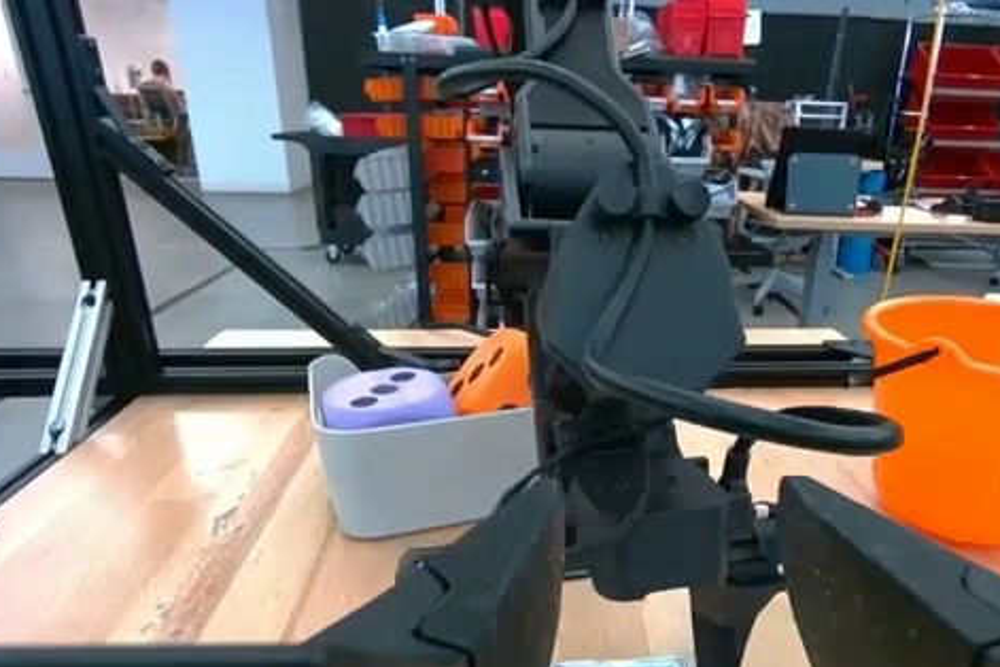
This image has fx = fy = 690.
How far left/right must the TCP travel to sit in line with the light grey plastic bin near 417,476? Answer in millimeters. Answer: left: 125
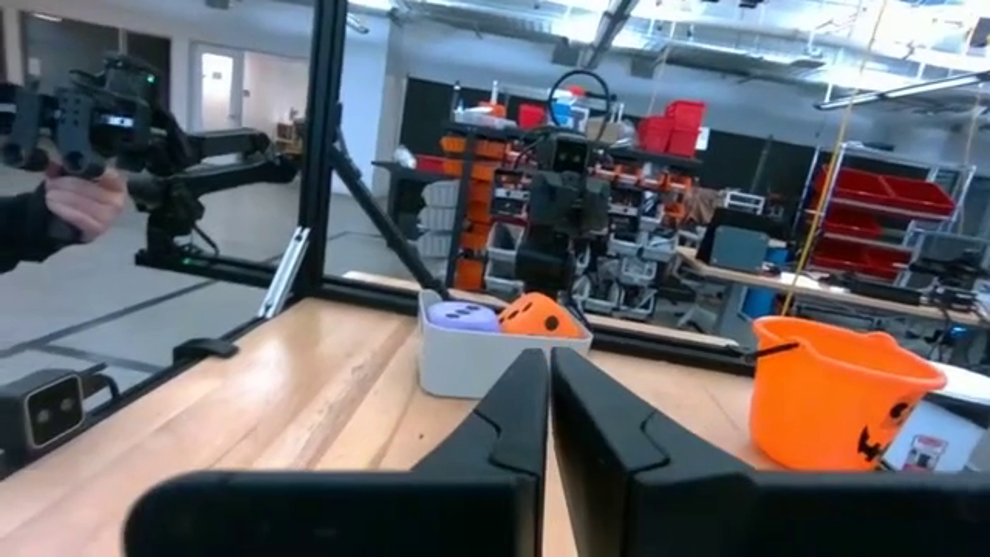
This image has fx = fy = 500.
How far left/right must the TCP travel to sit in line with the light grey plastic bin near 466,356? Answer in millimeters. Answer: left: 44
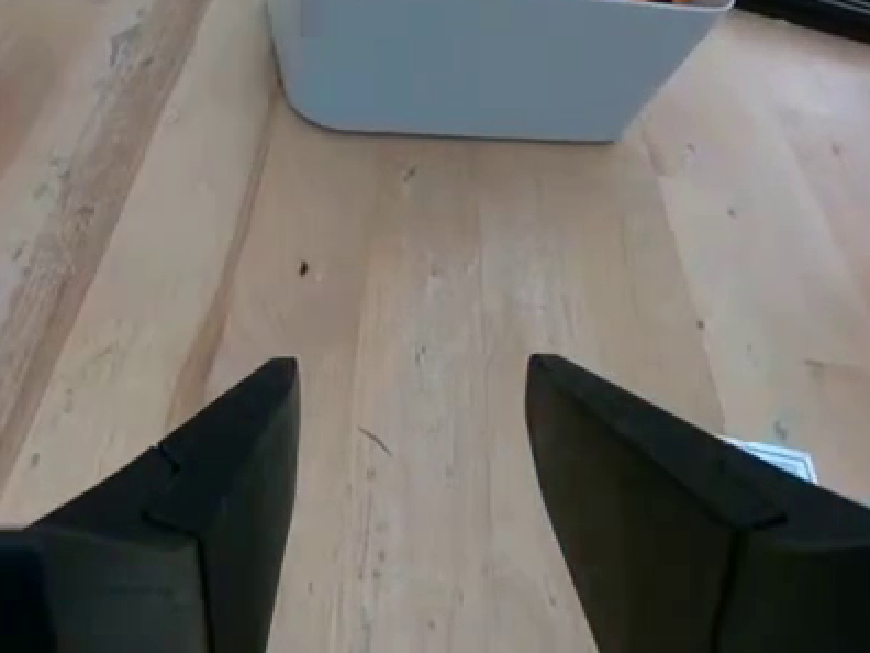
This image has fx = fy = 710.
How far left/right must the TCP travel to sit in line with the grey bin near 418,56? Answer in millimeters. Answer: right: 20
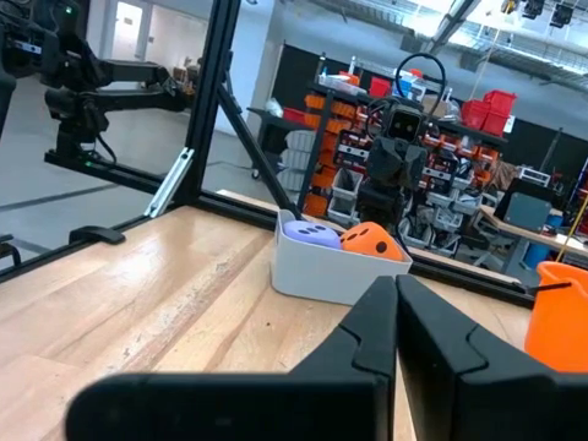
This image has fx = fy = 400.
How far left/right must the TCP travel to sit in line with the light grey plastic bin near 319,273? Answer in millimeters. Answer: left: 59
